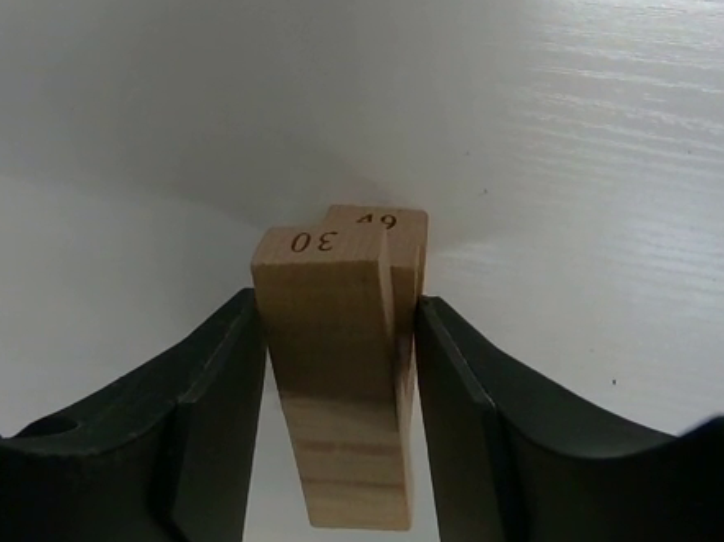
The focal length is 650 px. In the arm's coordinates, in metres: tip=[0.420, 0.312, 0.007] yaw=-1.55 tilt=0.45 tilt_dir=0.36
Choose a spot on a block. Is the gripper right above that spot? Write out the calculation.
Block: at (341, 362)
Going straight down, the gripper lands at: (335, 307)
Error right in the image ≈ 0.005 m
Error up in the image ≈ 0.002 m
Image right, in the arm's axes = (cos(yaw), sin(yaw)) = (cos(-1.55), sin(-1.55)) = (0.021, -1.000)
Image up, in the arm's axes = (-sin(yaw), cos(yaw)) = (1.000, 0.021)
Move = error right × image right + error up × image up = 0.005 × (0.021, -1.000) + 0.002 × (1.000, 0.021) = (0.002, -0.005) m
Target = tip + move = (0.420, 0.312) + (0.002, -0.005) = (0.422, 0.307) m
Distance to move = √(0.002² + (-0.005)²) = 0.005 m
Lined up (within 0.02 m)? 0.005 < 0.02, so yes
